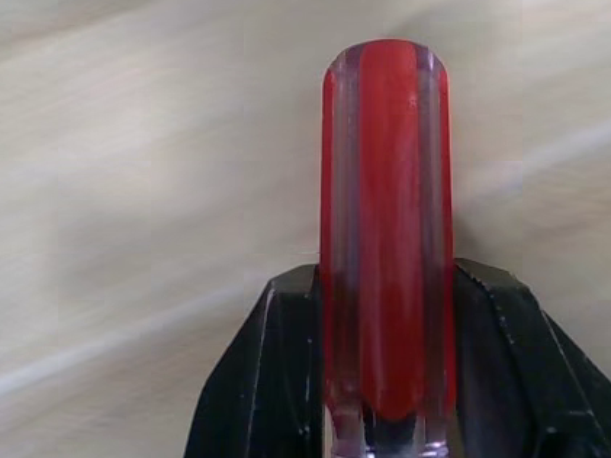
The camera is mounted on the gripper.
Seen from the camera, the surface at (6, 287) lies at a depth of 119 millimeters.
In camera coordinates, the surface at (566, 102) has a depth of 115 millimeters.
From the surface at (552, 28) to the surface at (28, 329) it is 125 millimeters.
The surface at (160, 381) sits 112 millimeters from the camera.
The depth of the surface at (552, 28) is 118 millimeters.
